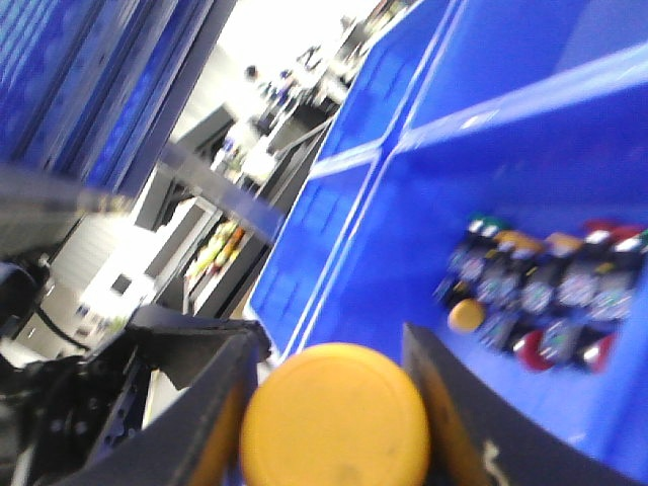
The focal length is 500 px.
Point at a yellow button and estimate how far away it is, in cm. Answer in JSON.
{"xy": [467, 316], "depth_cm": 57.8}
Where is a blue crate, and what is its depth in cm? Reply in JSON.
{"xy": [552, 157], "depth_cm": 43.8}
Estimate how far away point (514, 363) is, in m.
0.51
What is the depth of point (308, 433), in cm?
9.6
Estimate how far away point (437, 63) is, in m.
0.65
